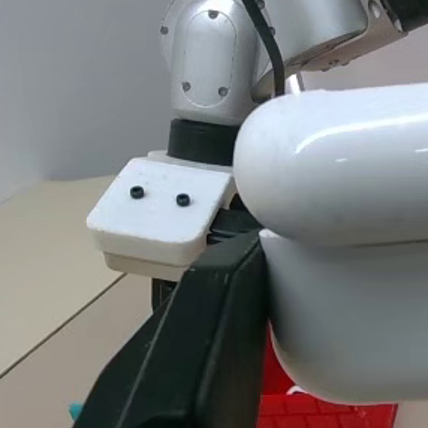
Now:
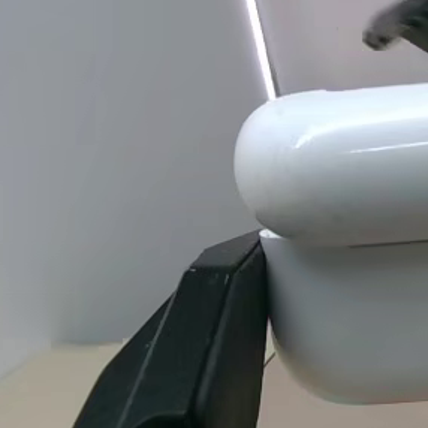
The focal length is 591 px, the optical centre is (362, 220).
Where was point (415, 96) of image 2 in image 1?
on the gripper
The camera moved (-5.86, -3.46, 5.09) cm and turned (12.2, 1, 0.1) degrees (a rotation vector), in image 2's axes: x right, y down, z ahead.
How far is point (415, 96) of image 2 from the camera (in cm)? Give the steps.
Match in image 1: it moves with the camera, so can't triangulate
Estimated depth: about 8.0 cm
